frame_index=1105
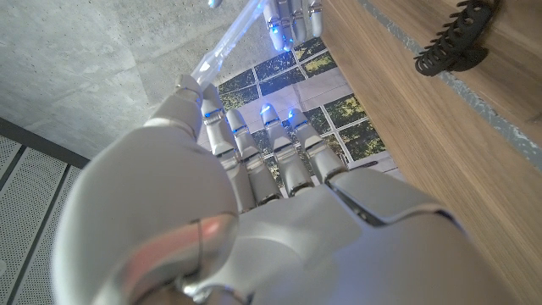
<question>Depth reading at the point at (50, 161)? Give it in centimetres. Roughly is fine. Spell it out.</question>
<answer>one hundred four centimetres</answer>
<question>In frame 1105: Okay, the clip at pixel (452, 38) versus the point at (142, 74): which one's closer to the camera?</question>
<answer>the clip at pixel (452, 38)</answer>
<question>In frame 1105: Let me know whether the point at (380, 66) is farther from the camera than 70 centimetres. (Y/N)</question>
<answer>N</answer>
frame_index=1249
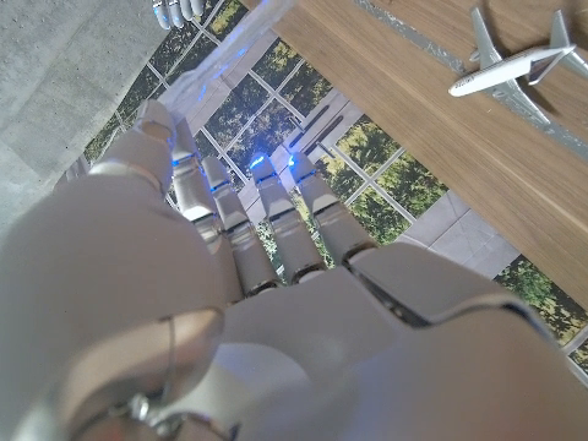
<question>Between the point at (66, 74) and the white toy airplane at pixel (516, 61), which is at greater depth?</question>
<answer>the point at (66, 74)</answer>
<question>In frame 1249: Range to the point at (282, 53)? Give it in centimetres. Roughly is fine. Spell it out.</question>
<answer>seventy-four centimetres</answer>
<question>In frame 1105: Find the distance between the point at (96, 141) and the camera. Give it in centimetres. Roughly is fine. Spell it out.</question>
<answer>one hundred twelve centimetres</answer>
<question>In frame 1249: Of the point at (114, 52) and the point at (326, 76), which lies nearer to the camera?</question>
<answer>the point at (326, 76)</answer>
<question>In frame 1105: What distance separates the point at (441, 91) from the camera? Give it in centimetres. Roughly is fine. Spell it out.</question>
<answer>thirty centimetres</answer>
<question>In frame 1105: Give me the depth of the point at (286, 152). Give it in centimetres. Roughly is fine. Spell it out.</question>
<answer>fourteen centimetres</answer>
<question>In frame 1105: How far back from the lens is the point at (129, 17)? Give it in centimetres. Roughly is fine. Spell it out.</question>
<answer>seventy centimetres</answer>
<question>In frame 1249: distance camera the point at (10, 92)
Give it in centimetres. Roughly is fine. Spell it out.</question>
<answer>seventy centimetres</answer>
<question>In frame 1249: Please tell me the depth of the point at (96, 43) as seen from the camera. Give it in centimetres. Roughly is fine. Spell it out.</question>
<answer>seventy-eight centimetres</answer>
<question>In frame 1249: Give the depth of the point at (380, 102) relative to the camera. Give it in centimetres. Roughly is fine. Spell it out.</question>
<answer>fifty-five centimetres</answer>
